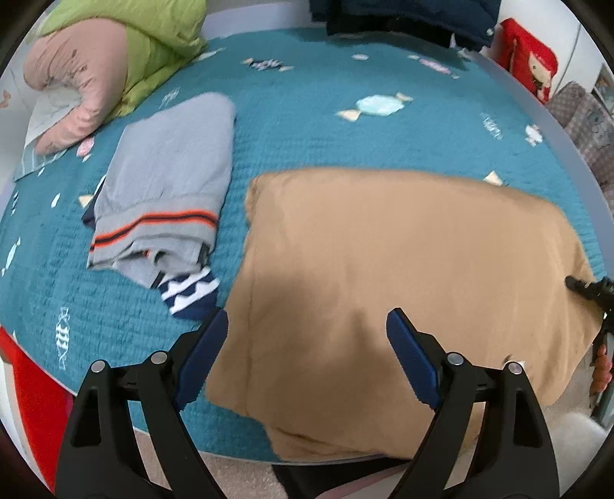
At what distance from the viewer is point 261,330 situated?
0.160m

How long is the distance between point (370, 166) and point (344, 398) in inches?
10.07

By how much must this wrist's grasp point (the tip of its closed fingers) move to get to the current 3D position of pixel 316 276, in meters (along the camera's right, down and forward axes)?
(0.007, -0.014, 0.045)

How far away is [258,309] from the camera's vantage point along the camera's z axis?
165 millimetres

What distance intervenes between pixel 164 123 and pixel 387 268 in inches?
14.22

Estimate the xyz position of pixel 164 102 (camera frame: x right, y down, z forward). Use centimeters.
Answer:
(-32.9, -33.6, 39.2)

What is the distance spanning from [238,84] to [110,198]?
0.343m

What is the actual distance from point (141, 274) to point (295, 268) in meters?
0.181

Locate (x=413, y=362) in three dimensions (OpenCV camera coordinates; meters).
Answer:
(0.042, 0.045, 0.078)

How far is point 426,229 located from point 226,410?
24.3cm

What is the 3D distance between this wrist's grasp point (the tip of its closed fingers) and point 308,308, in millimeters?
36

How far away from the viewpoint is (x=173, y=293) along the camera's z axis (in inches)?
8.31

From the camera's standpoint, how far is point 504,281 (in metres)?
0.172

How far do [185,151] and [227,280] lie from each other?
177mm

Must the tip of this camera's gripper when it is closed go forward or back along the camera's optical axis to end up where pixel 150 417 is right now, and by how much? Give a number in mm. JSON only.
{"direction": "back", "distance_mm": 90}

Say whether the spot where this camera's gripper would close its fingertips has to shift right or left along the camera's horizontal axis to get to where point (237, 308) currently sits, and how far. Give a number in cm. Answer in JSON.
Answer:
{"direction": "left", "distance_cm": 5.1}

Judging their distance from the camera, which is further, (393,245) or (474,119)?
(474,119)

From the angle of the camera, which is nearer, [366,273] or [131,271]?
[366,273]

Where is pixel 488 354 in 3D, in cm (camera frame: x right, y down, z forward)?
(16.0, 9.4, 14.6)

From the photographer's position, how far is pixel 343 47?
496 millimetres

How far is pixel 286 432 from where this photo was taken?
13.4 cm

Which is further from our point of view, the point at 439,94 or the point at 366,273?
the point at 439,94

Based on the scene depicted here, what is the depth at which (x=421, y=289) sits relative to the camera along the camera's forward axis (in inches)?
6.70

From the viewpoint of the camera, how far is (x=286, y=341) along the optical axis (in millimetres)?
156

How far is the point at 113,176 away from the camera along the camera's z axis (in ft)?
0.806

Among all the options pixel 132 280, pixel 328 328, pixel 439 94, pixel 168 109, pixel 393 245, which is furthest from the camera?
pixel 439 94

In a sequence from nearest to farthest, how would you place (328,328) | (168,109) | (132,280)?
1. (328,328)
2. (132,280)
3. (168,109)
